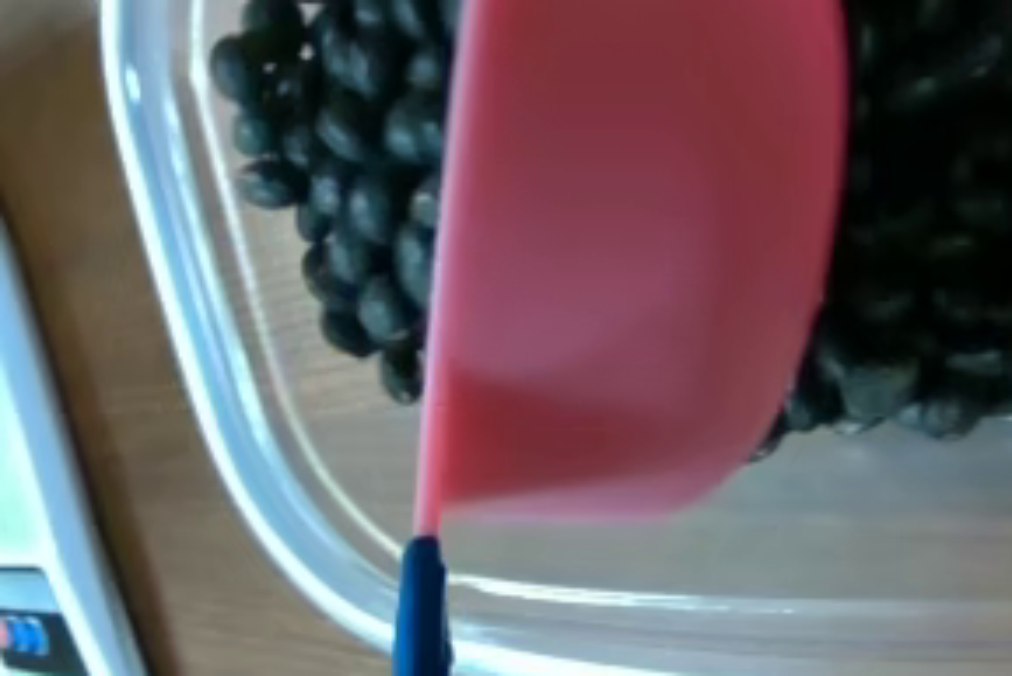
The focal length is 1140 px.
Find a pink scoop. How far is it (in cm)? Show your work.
Position in the image: (646, 103)
Edges: (445, 169), (835, 208)
Size in the image = sqrt((835 - 445)^2 + (208 - 169)^2) = 392 px
Physical size: about 3.6 cm
Distance from the camera = focal length * physical size / size in the image = 1140 * 3.6 / 392 = 10.5 cm
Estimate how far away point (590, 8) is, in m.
0.100
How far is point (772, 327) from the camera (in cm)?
10.5
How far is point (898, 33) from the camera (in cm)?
12.9
